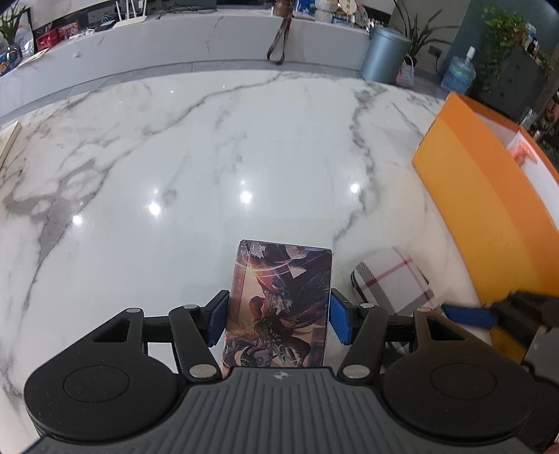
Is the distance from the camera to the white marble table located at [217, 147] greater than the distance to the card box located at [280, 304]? Yes
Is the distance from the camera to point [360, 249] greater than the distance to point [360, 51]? No
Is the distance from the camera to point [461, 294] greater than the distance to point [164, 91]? No
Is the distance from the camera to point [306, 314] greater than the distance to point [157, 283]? No
